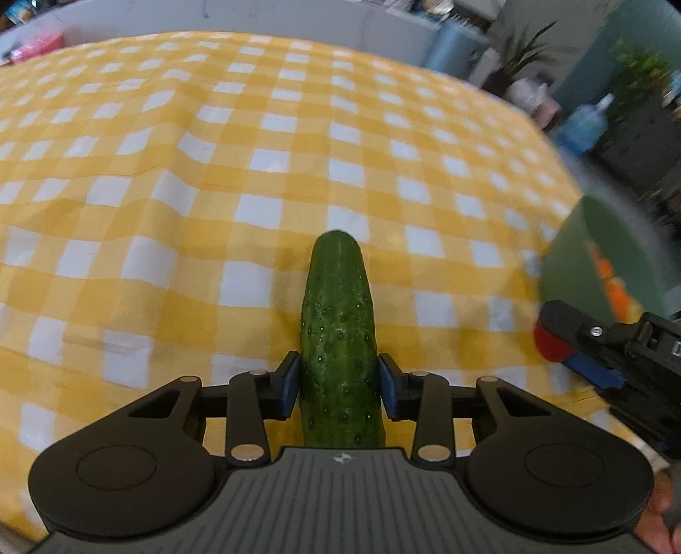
Depth of the spot at pixel (442, 156) from the viewer? A rough figure will do. Use a full sentence.
Answer:
From where the picture was taken, the spot at pixel (442, 156) is about 30 cm away.
How far into the scene is the green cucumber at pixel (338, 341), counting from the camera? A rough figure will do. Use a full sentence.
Answer:
The depth at the green cucumber at pixel (338, 341) is 13 cm.
Is the spot at pixel (464, 47) set back farther from the camera than the blurry green bowl at pixel (566, 255)?
Answer:
Yes
